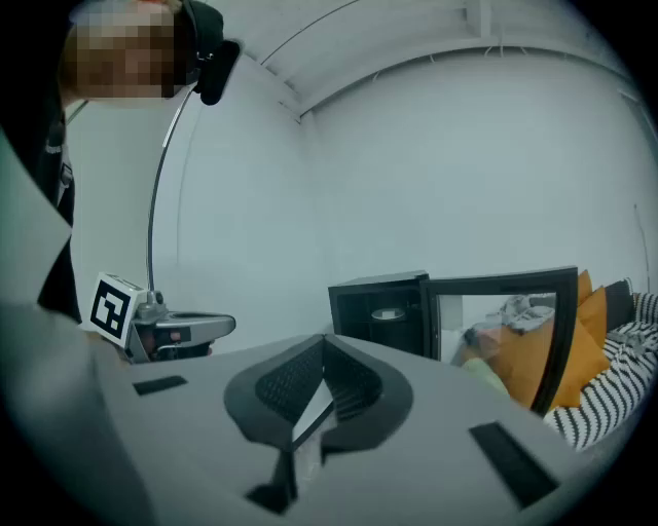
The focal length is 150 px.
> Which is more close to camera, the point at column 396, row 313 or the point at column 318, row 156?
That would be the point at column 396, row 313.
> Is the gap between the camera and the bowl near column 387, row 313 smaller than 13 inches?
No.
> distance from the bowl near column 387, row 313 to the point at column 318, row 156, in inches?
I'd say 52.9 inches.
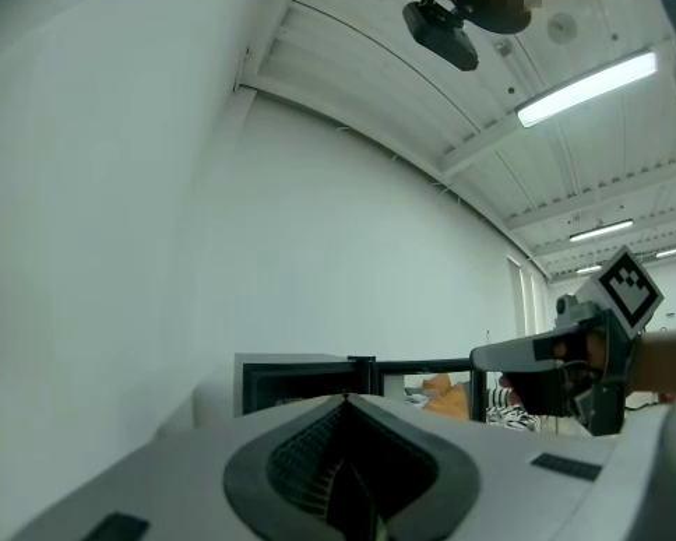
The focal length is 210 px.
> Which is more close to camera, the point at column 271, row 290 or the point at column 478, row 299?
That would be the point at column 271, row 290.
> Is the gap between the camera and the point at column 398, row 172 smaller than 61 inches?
No.
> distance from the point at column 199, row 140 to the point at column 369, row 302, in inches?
I'd say 52.2 inches.
